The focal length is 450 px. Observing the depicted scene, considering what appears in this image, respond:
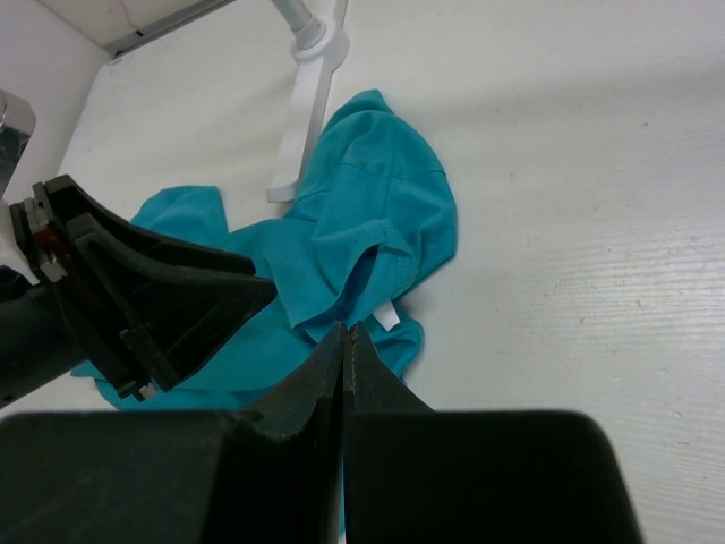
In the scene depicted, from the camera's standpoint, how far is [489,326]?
0.953ft

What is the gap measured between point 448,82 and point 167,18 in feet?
1.87

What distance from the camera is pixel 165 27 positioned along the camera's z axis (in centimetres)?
70.6

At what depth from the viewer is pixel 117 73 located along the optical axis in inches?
29.07

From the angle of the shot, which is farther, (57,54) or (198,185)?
(57,54)

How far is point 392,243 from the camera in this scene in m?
0.28

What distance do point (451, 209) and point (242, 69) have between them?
37.0 cm

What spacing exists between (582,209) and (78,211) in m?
0.29

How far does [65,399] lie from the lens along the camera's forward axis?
0.49m

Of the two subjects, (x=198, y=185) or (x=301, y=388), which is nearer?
(x=301, y=388)

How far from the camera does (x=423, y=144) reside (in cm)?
35.2

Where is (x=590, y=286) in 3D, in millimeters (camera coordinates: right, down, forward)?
(137, 7, 269)

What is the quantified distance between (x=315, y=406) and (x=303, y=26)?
1.439 ft

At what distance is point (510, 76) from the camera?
1.146 ft

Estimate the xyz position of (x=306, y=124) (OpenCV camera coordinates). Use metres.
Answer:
(-0.055, -0.142, 0.419)

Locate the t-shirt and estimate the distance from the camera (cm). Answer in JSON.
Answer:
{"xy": [380, 221], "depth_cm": 29.9}

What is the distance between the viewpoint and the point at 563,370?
261 mm

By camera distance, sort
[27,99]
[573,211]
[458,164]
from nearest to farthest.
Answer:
1. [573,211]
2. [458,164]
3. [27,99]
